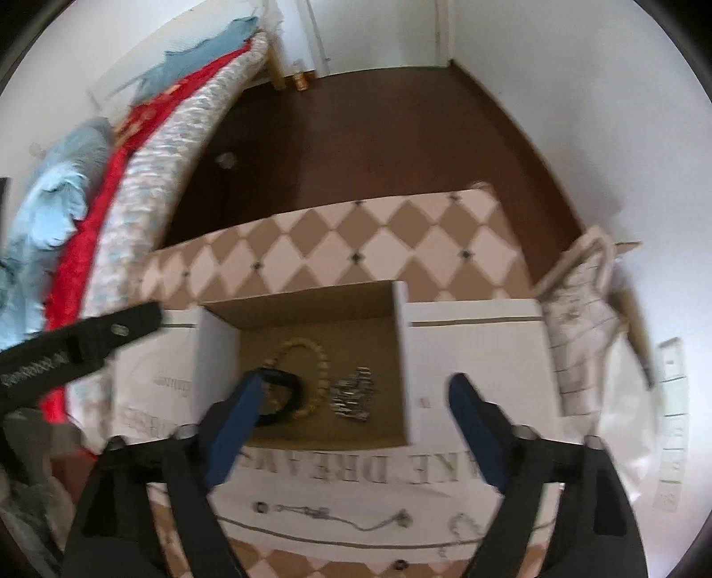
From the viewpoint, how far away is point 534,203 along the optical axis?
0.818 meters

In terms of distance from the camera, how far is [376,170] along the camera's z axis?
3.184 feet

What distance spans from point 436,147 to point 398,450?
114.0 cm

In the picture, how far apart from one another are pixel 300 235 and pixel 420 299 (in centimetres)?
16.2

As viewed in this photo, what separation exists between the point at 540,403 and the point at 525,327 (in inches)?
3.16

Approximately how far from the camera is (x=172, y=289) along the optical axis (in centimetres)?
32.8

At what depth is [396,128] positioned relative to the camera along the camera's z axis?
3.509 feet

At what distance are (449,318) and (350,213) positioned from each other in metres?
0.171

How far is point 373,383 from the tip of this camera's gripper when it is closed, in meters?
0.123

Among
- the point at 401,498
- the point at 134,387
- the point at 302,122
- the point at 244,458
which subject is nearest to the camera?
the point at 401,498

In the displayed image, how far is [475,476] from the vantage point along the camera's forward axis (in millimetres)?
195

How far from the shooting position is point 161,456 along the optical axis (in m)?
0.058

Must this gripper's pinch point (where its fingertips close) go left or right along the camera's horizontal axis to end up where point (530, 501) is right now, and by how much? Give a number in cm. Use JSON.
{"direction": "right", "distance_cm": 4.1}

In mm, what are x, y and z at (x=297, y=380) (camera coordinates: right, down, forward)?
(-51, 71, 240)

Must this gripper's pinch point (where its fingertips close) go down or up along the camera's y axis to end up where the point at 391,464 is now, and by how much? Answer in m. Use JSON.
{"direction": "down", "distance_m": 0.109}

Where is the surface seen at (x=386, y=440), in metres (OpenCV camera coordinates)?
(0.025, 0.107, 0.193)

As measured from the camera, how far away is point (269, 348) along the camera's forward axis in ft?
0.892

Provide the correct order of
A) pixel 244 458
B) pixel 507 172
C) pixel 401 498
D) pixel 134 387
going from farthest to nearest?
pixel 507 172 → pixel 134 387 → pixel 244 458 → pixel 401 498

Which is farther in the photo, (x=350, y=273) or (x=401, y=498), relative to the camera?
(x=350, y=273)

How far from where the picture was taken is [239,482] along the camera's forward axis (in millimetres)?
222

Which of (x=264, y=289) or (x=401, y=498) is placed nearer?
(x=401, y=498)

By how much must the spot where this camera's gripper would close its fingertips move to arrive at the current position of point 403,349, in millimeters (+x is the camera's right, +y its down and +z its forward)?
(33, -4, 55)

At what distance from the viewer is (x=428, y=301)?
26.7 cm

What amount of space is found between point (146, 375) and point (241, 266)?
0.673ft

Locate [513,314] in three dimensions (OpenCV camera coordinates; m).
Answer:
(0.163, 0.013, 0.247)

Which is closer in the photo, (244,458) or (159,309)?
(159,309)

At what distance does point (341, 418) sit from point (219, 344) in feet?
0.444
